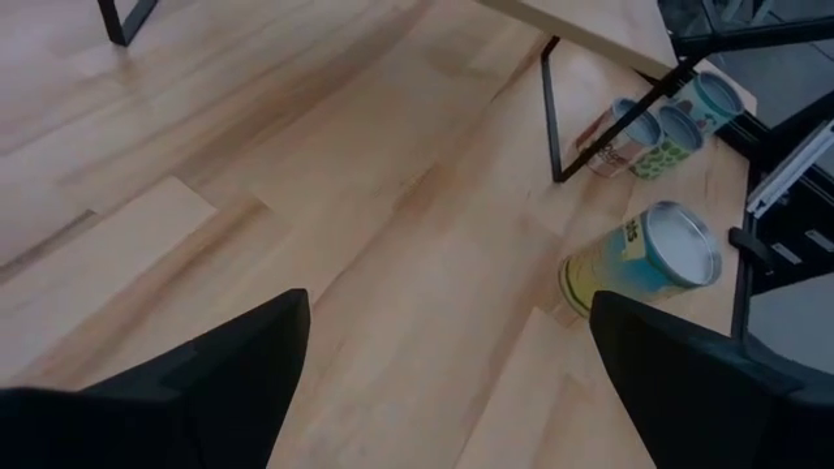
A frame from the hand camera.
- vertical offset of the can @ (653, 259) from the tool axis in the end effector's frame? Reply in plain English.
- The TCP, moving up or down in the gripper's frame to center on the can @ (653, 259), needs to go 5.8 cm down.
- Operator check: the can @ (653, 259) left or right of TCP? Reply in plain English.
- The lateral correction needed for the can @ (653, 259) is to the right.
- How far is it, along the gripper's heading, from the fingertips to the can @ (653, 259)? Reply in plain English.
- For the fingertips to be even with the can @ (653, 259), the arm must advance 17.2 cm.
